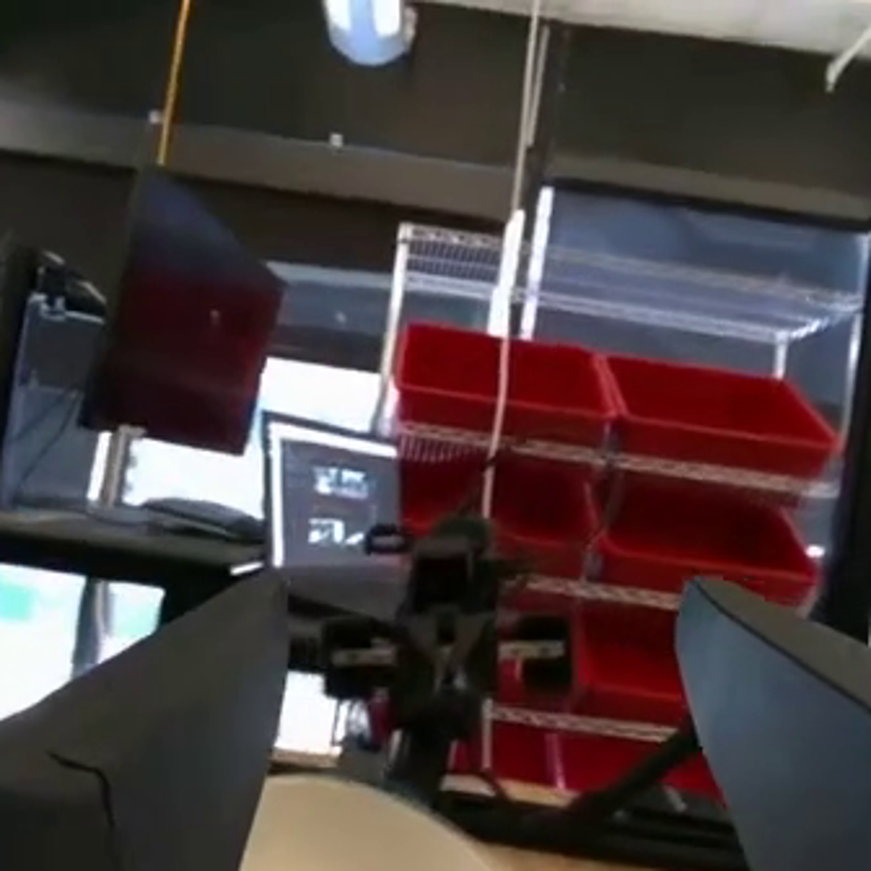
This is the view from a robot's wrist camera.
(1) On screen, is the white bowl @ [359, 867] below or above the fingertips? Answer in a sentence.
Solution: The white bowl @ [359, 867] appears below the fingertips in the photo.
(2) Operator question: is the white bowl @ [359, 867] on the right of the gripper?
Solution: nope
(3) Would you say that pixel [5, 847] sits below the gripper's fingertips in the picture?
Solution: Yep.
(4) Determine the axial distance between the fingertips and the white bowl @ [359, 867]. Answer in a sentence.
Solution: The gripper's remaining advance to be level with the white bowl @ [359, 867] is 23.6 cm.
